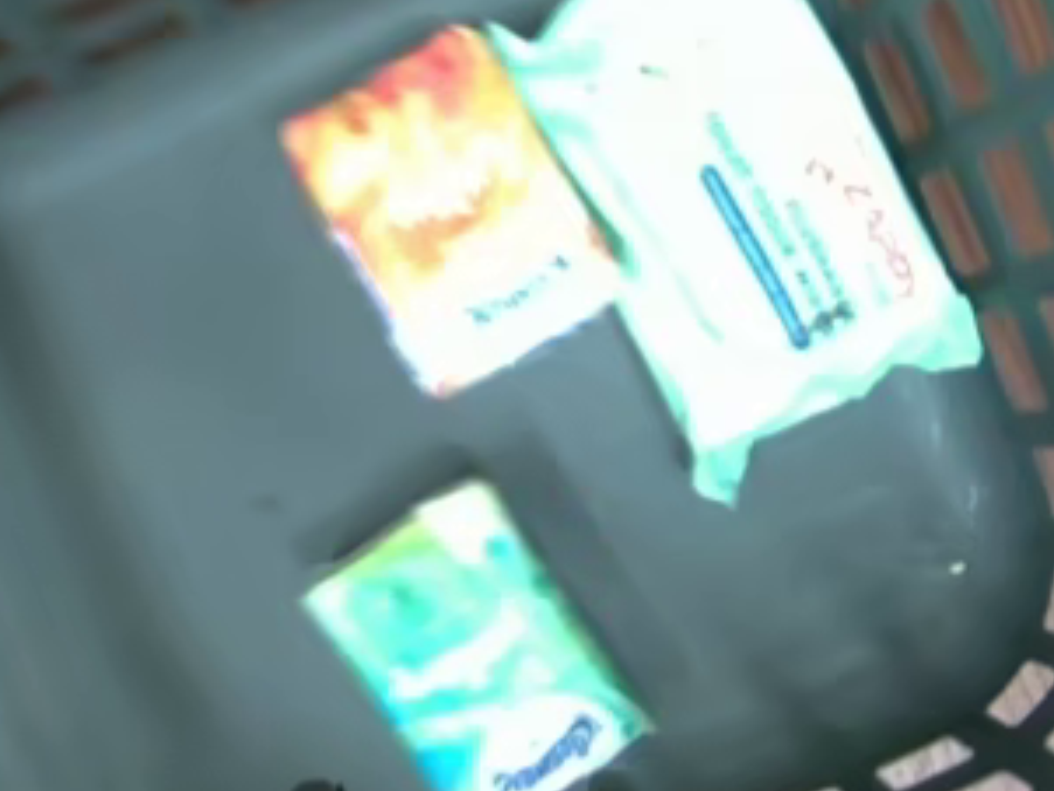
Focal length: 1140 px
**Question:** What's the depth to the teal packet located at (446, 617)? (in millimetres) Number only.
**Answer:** 270

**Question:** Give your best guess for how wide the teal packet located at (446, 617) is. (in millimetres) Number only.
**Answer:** 50

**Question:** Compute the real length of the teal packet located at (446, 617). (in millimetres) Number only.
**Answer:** 74

